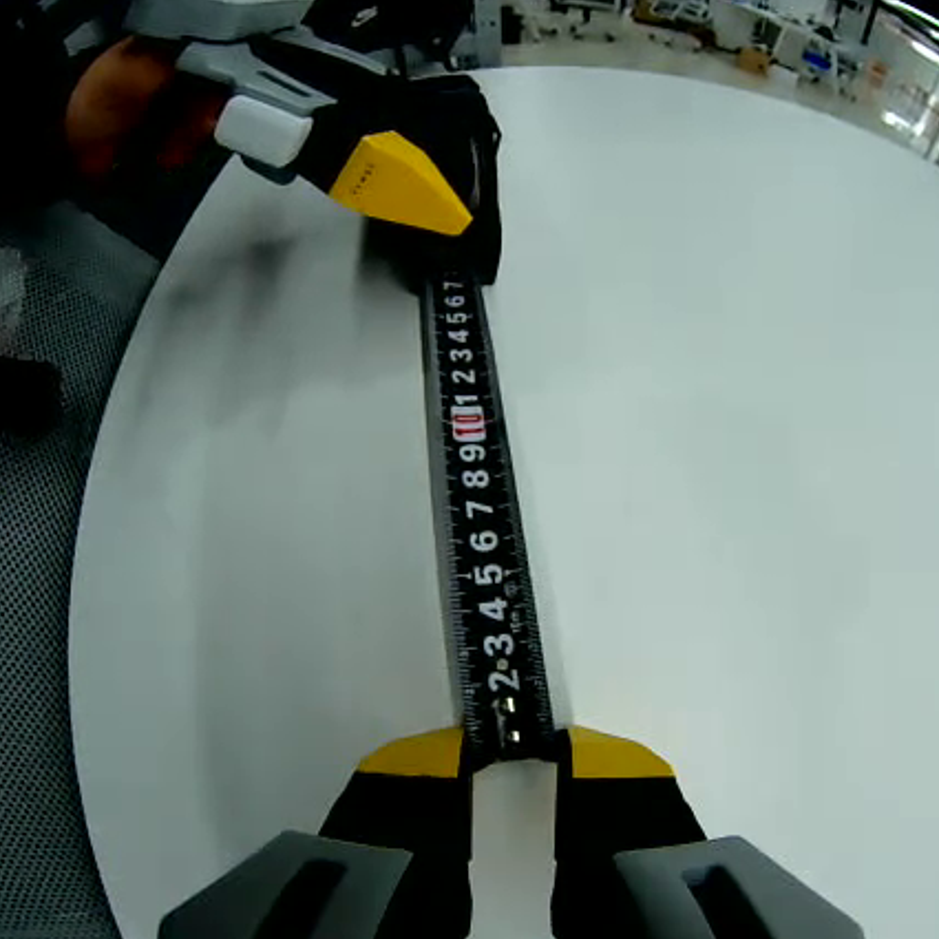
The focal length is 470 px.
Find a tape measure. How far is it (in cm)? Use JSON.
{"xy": [493, 628], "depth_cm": 11.7}
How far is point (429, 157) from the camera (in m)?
0.135
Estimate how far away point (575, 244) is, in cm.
19.9
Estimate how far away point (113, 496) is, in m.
0.157
